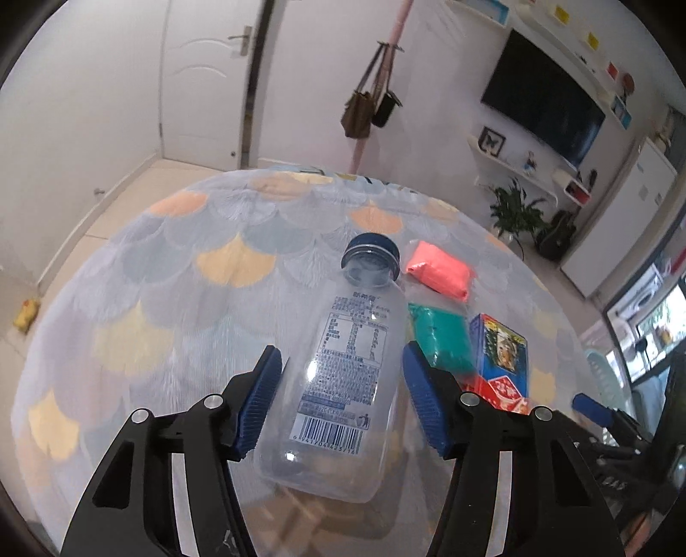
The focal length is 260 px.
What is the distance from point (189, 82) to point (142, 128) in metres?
0.474

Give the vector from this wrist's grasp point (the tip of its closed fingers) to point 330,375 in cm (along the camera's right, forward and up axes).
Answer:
(-0.5, -2.8, -0.2)

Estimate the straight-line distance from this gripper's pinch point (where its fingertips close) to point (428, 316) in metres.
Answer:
0.070

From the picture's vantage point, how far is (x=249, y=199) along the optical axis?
226 millimetres

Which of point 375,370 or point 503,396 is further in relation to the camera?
point 503,396

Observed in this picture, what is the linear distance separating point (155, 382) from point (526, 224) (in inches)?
78.03

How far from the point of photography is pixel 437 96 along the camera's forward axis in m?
1.227

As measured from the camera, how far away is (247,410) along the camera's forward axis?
0.072 metres

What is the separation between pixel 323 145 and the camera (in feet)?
5.013

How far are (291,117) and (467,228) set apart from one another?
1520mm

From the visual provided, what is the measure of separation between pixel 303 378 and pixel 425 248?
0.170 meters

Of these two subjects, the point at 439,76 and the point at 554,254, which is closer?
the point at 439,76

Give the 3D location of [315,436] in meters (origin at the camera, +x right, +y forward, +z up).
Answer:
(-0.011, 0.090, -0.059)

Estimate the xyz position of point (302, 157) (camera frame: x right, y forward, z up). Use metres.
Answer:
(-0.267, 1.604, 0.847)

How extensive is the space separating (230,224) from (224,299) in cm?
7.4

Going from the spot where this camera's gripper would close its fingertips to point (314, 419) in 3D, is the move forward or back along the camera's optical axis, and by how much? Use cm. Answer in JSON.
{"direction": "back", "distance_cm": 3.8}

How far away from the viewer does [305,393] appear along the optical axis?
0.099m

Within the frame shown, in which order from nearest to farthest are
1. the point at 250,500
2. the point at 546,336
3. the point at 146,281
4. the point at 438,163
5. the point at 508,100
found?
the point at 250,500
the point at 146,281
the point at 546,336
the point at 508,100
the point at 438,163

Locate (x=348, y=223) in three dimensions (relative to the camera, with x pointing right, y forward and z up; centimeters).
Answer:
(0.5, 24.6, 5.8)

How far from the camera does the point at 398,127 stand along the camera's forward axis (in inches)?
55.87

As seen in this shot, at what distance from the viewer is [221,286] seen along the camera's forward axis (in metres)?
0.167

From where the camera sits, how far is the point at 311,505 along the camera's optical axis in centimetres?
10.0

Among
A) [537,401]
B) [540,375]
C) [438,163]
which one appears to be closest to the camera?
[537,401]

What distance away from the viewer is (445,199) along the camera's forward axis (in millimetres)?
1782

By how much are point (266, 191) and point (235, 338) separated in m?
0.153

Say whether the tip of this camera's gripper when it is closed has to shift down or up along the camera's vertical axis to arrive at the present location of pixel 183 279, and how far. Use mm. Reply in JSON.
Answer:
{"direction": "up", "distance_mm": 38}
